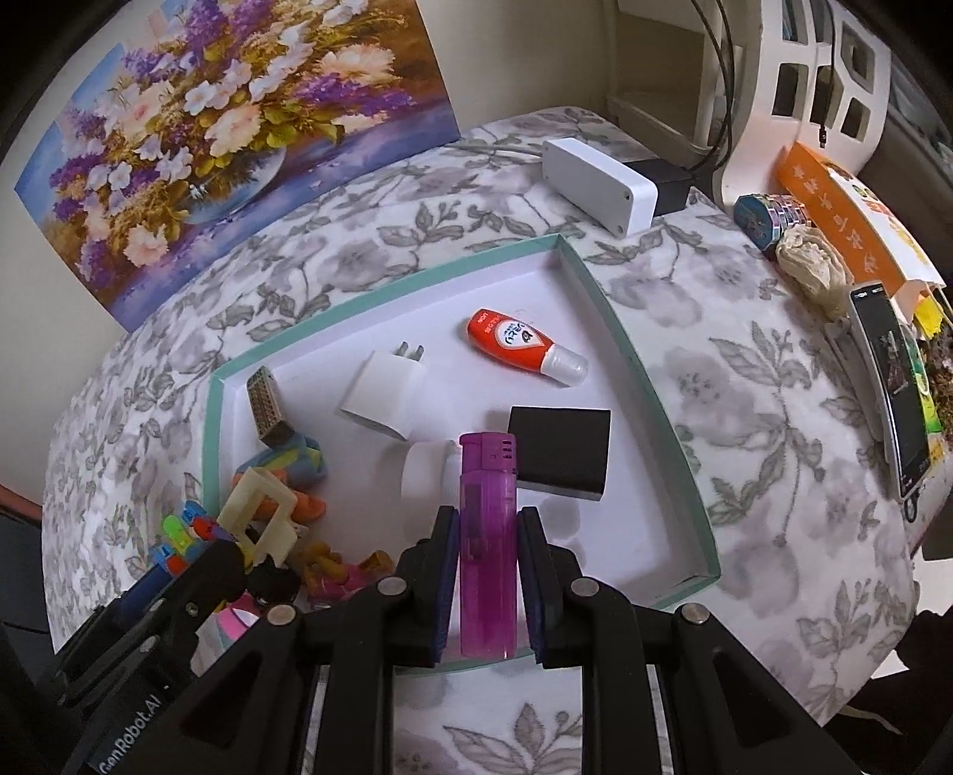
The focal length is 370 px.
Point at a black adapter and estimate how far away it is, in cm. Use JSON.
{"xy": [560, 450], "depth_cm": 16.7}
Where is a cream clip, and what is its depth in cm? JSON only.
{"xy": [262, 513], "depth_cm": 18.2}
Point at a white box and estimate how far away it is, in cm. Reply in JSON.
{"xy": [599, 173], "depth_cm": 22.0}
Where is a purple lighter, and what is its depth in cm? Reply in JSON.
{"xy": [486, 525], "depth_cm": 11.5}
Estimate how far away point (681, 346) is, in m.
0.207
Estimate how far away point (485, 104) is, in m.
0.350
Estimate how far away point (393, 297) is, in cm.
23.5
